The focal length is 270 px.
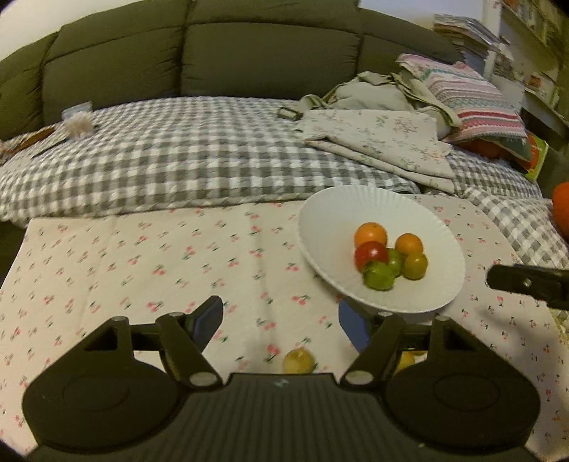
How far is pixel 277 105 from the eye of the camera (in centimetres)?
68.2

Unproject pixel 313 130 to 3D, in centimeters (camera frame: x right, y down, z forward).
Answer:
(5.8, -19.3, 44.2)

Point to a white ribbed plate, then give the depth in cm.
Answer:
(441, 245), 30.3 cm

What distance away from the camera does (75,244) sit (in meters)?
0.29

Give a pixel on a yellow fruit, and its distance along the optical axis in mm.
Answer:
(299,361), 199 mm

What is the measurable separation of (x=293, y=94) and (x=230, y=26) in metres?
0.33

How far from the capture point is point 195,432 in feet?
0.14

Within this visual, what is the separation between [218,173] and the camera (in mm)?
370

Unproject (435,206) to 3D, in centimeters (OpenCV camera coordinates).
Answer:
(26.3, -5.5, 39.3)

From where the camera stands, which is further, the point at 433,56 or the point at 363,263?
the point at 433,56

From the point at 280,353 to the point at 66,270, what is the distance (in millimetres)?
289

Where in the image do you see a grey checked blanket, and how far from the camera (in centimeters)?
[199,156], 37.4 centimeters

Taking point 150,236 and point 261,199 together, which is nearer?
point 150,236

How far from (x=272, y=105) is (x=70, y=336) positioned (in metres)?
0.71

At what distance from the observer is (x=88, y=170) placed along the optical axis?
332mm

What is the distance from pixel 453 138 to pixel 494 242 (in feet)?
1.11

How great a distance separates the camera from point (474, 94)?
491 millimetres

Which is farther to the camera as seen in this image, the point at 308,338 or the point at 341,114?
the point at 341,114

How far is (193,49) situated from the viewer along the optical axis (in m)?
0.67

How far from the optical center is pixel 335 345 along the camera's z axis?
230 mm

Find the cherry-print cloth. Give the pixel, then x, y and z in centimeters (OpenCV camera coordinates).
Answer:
(149, 263), at (-15.5, 2.9, 28.6)

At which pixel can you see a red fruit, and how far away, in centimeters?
[371, 254], 27.0 centimeters
